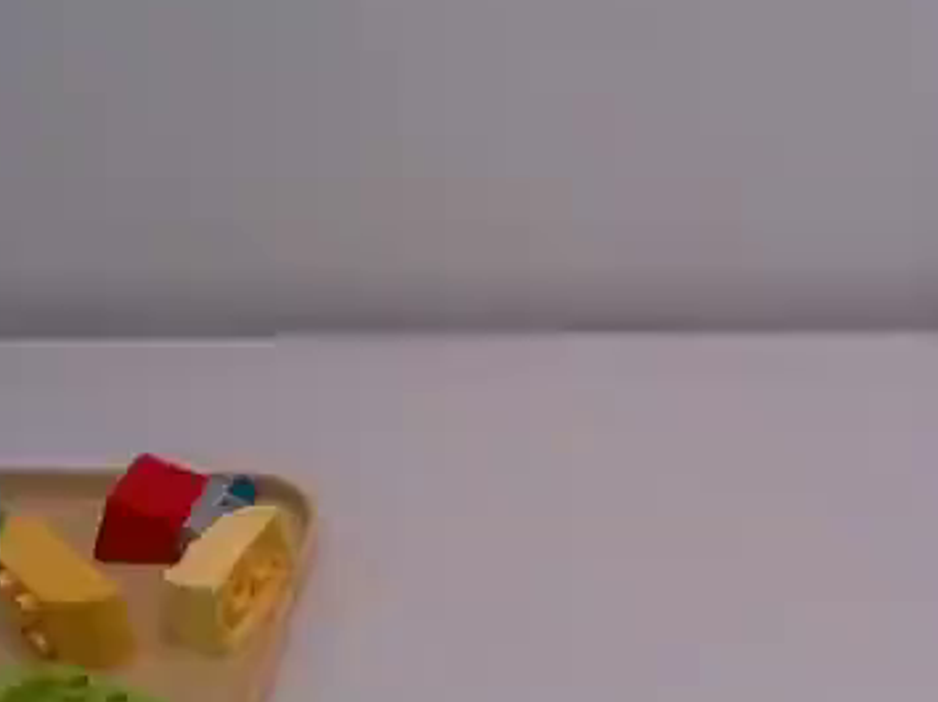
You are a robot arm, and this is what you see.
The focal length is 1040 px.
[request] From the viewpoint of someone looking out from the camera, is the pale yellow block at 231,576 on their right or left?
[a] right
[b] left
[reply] [b]
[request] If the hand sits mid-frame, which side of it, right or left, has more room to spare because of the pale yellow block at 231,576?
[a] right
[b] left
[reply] [a]
